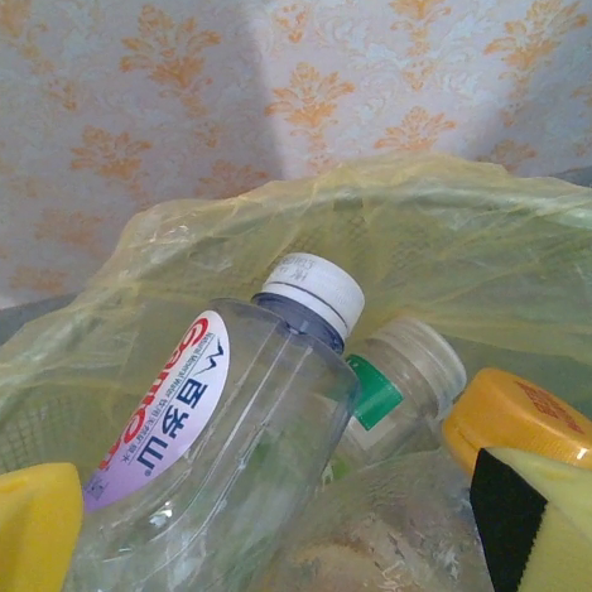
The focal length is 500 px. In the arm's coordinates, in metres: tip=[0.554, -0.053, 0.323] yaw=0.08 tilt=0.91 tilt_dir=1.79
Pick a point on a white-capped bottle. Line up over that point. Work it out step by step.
White-capped bottle: pixel (211, 428)
Going straight down, the gripper lands at: (303, 488)
Error right in the picture ≈ -0.019 m
Error up in the picture ≈ 0.013 m
Picture right, in the arm's axes = (cos(yaw), sin(yaw)) = (cos(0.08), sin(0.08)) = (0.997, 0.080)
Picture up, in the arm's axes = (-sin(yaw), cos(yaw)) = (-0.080, 0.997)
Move = error right * picture right + error up * picture up = -0.019 * (0.997, 0.080) + 0.013 * (-0.080, 0.997) = (-0.020, 0.011) m
New position = tip + move = (0.554, -0.053) + (-0.020, 0.011) = (0.534, -0.042) m
Length of the move = sqrt((-0.020)^2 + 0.011^2) = 0.023 m
Already lined up (within 0.02 m)? 0.023 >= 0.02, so no
